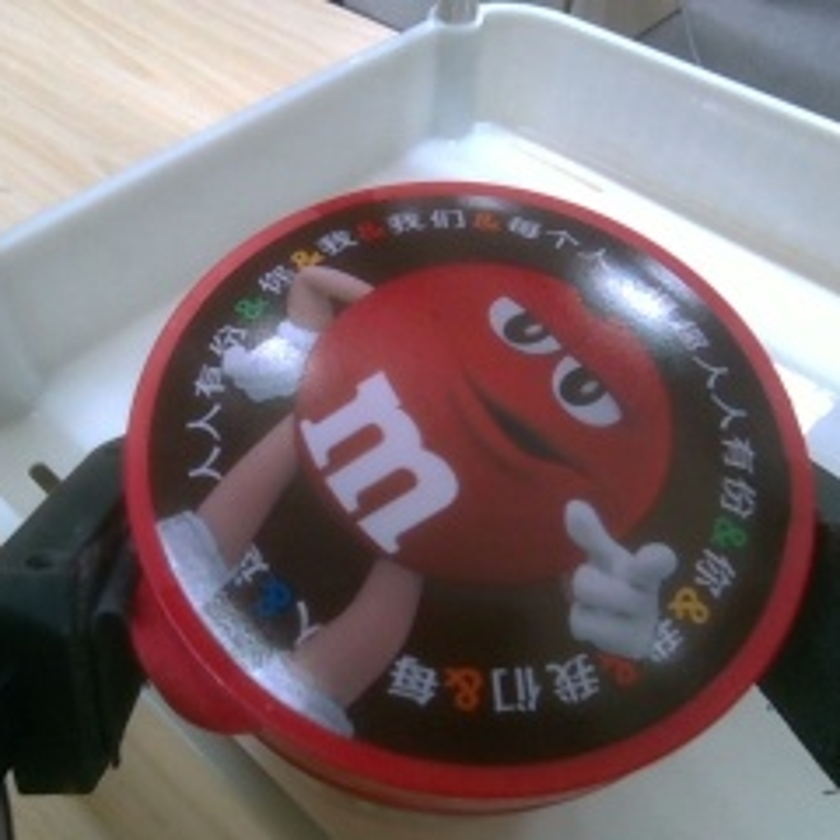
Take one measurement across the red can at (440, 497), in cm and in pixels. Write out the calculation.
Actual size ≈ 6.5 cm
Endpoints: (131, 497), (810, 497)
Size in pixels = 810 − 131 = 679 px
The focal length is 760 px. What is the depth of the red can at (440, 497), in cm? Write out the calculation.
Depth = focal length × actual size ÷ size in pixels = 760 × 6.5 ÷ 679 = 7.3 cm
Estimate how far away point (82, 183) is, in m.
0.287
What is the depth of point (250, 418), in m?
0.075
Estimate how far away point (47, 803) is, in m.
0.164
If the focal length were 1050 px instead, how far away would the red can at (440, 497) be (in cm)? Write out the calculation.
Depth = focal length × actual size ÷ size in pixels = 1050 × 6.5 ÷ 679 = 10.1 cm
